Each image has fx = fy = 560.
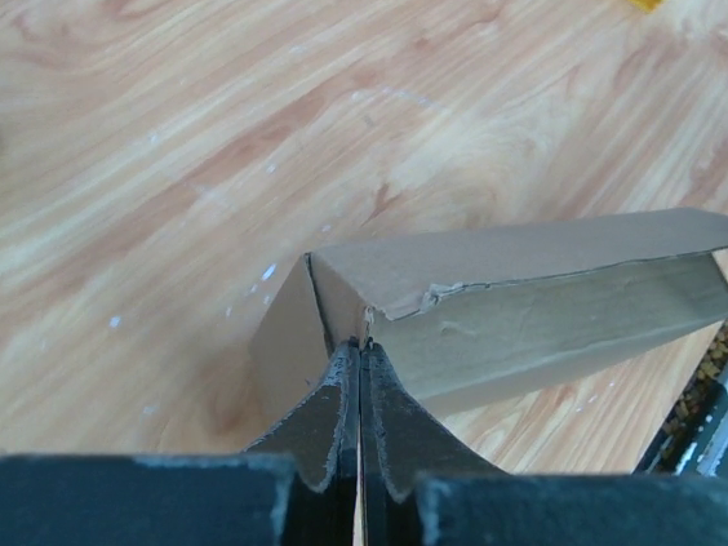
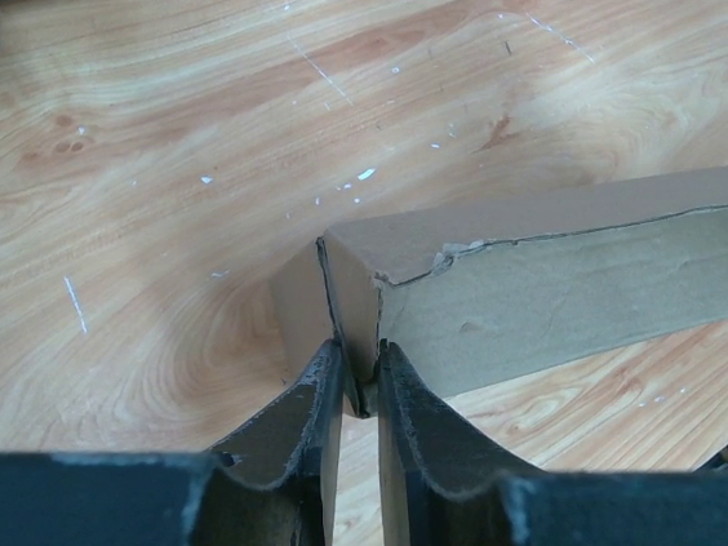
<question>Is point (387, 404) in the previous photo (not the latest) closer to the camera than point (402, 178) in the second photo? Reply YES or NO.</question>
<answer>YES</answer>
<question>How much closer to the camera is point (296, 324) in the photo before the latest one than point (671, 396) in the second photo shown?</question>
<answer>12.2 cm</answer>
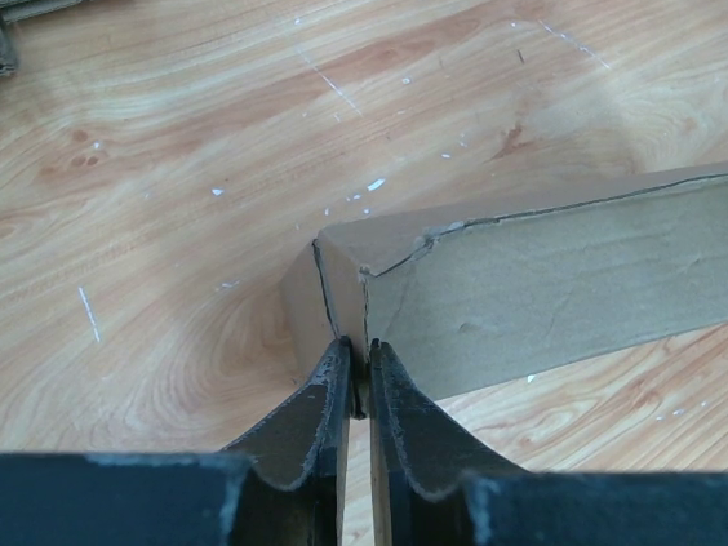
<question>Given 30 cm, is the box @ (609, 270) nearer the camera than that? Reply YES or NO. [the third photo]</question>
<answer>YES</answer>
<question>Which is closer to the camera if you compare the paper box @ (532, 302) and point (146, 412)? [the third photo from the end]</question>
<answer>the paper box @ (532, 302)</answer>
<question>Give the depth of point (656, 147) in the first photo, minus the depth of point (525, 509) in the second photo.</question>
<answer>35.2 cm</answer>
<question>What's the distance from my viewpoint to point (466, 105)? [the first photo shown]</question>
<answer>approximately 33.6 cm</answer>
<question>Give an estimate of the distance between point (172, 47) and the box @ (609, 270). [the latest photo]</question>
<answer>approximately 19.8 cm</answer>
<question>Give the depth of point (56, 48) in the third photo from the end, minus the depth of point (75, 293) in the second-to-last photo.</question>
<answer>4.7 cm</answer>
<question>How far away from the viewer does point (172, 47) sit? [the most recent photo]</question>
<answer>approximately 24.2 cm</answer>
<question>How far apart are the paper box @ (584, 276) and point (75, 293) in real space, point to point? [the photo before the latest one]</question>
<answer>approximately 18.4 cm</answer>
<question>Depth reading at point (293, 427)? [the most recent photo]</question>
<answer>approximately 8.8 cm</answer>
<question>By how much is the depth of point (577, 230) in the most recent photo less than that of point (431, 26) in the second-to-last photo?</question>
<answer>10.1 cm</answer>
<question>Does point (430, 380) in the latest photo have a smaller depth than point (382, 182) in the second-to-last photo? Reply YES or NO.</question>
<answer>YES</answer>
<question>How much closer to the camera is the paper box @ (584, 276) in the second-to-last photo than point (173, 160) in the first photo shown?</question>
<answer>8.9 cm</answer>
